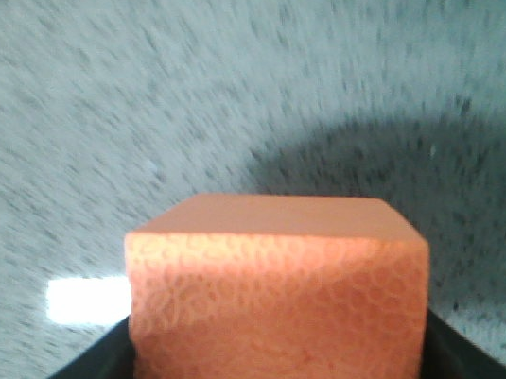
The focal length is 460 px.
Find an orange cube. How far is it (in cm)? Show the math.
Position in the image: (274, 318)
Edges: (130, 317), (426, 317)
Apparent span = 426 - 130 = 296 px
Actual span ≈ 5.7 cm
Distance = focal length × actual span / apparent span = 460 × 5.7 / 296 = 8.9 cm
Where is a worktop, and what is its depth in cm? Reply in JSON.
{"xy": [259, 101], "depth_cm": 17.6}
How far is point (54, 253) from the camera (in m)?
0.190
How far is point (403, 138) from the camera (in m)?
0.171
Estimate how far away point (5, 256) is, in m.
0.192
